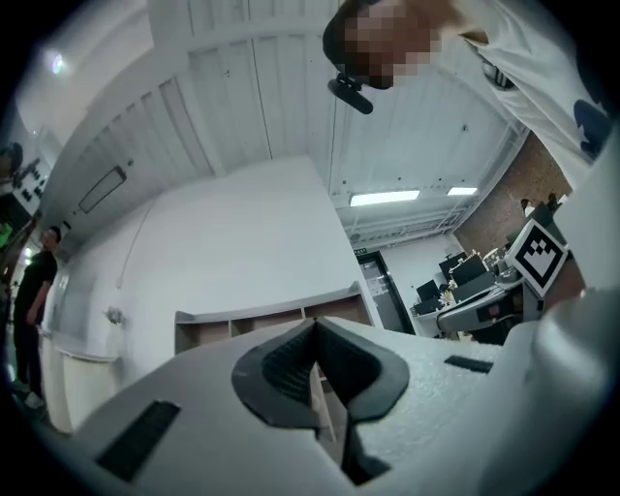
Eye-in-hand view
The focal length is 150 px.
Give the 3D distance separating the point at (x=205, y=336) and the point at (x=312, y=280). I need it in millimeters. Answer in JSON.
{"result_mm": 643}
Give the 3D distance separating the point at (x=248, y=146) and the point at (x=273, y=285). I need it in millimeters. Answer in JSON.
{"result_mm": 1548}
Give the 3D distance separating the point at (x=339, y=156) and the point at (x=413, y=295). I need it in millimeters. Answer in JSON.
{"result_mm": 3783}
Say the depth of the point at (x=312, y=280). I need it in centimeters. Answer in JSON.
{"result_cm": 76.1}
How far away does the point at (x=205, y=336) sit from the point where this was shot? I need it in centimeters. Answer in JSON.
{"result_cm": 59.0}
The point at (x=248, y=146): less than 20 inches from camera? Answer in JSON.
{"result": false}
